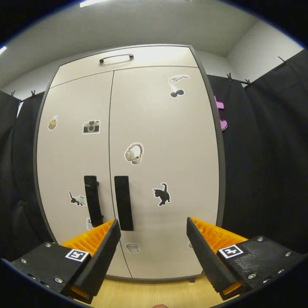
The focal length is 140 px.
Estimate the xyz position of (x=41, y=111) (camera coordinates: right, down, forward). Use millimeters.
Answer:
(-413, -185, 353)

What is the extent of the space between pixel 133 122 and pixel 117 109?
65 millimetres

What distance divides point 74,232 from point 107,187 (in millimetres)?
237

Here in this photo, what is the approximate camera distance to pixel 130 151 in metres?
0.33

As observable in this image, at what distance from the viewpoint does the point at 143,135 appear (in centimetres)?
32.9

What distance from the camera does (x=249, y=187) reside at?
771 millimetres

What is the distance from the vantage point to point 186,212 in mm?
307

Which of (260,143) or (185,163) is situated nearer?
(185,163)

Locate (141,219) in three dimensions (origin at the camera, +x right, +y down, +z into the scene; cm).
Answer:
(-3.0, 18.9, 31.1)

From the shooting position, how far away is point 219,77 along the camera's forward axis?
933 mm

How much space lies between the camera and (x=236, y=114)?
85.7cm

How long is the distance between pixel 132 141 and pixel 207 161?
0.632ft

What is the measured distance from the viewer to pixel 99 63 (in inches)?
14.67

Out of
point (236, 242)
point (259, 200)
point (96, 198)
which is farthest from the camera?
point (259, 200)

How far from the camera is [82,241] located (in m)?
0.08

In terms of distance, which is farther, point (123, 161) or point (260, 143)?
point (260, 143)

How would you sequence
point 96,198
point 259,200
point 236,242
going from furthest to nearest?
point 259,200
point 96,198
point 236,242

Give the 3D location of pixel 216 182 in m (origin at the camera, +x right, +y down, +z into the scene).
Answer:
(0.158, 0.080, 0.312)

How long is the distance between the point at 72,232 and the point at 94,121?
0.41 meters

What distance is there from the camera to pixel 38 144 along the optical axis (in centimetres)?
34.2

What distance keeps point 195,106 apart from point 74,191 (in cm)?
42.4

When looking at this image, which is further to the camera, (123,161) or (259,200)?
(259,200)

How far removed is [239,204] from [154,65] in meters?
1.01
